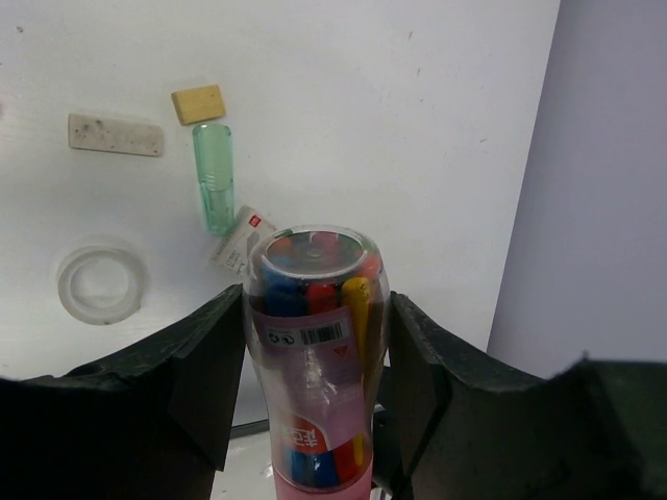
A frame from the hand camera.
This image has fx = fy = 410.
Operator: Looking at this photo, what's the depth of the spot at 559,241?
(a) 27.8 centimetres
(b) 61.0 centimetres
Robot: b
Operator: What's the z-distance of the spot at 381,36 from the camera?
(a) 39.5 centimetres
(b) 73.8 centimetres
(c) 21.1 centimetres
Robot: a
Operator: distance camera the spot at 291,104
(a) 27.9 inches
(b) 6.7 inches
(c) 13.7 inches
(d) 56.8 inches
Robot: c
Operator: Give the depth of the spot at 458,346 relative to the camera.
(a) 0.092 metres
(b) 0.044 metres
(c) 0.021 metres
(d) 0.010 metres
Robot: a
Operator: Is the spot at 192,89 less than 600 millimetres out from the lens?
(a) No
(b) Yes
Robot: b
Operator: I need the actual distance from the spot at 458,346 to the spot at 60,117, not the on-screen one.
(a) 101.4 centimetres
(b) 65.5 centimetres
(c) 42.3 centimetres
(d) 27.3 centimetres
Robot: d
